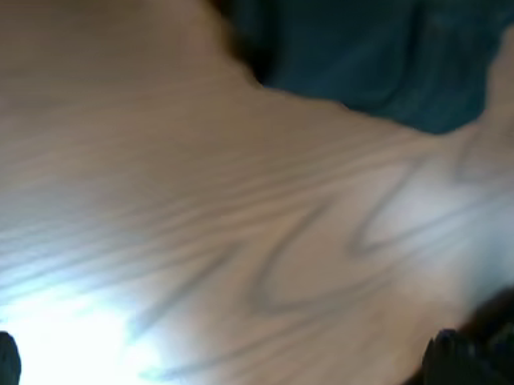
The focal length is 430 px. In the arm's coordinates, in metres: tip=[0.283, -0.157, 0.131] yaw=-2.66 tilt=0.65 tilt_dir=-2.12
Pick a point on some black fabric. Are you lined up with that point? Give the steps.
Black fabric: at (370, 33)
Spot straight below the gripper: (66, 233)
Gap right in the picture ≈ 0.166 m
Gap up in the picture ≈ 0.110 m
Picture right, in the arm's axes = (cos(yaw), sin(yaw)) = (cos(-2.66), sin(-2.66)) = (-0.886, -0.463)
Picture up, in the arm's axes = (-sin(yaw), cos(yaw)) = (0.463, -0.886)
Move = gap right * picture right + gap up * picture up = 0.166 * (-0.886, -0.463) + 0.110 * (0.463, -0.886) = (-0.096, -0.174) m
Goal = tip + move = (0.283, -0.157) + (-0.096, -0.174) = (0.187, -0.331) m
Distance to move = sqrt((-0.096)^2 + (-0.174)^2) = 0.199 m
Lined up (within 0.02 m)? 0.199 >= 0.02, so no
